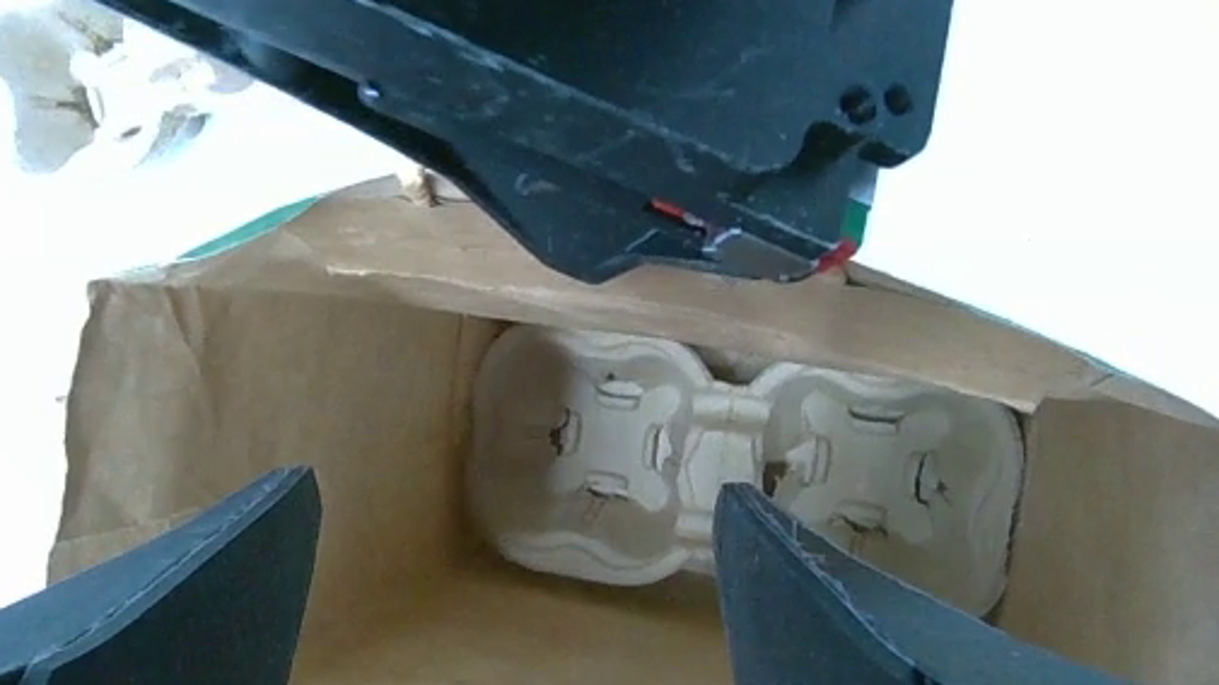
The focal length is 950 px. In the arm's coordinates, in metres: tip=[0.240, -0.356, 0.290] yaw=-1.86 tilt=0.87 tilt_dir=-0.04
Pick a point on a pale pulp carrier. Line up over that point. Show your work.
Pale pulp carrier: at (742, 461)
Where the gripper would land: (713, 403)
Error right in the image ≈ 0.011 m
Error up in the image ≈ -0.023 m
Image right, in the arm's axes = (cos(yaw), sin(yaw)) = (cos(-1.86), sin(-1.86)) = (-0.285, -0.958)
Image up, in the arm's axes = (-sin(yaw), cos(yaw)) = (0.958, -0.285)
Move = error right * image right + error up * image up = 0.011 * (-0.285, -0.958) + (-0.023) * (0.958, -0.285) = (-0.025, -0.004) m
Goal = tip + move = (0.240, -0.356) + (-0.025, -0.004) = (0.215, -0.360) m
Distance to move = sqrt((-0.025)^2 + (-0.004)^2) = 0.025 m
Already lined up (within 0.02 m)? 0.025 >= 0.02, so no
